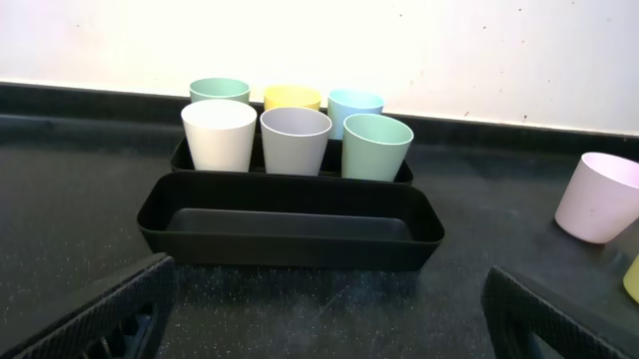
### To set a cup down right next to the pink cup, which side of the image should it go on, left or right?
Right.

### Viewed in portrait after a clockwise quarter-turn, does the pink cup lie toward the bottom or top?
Bottom.

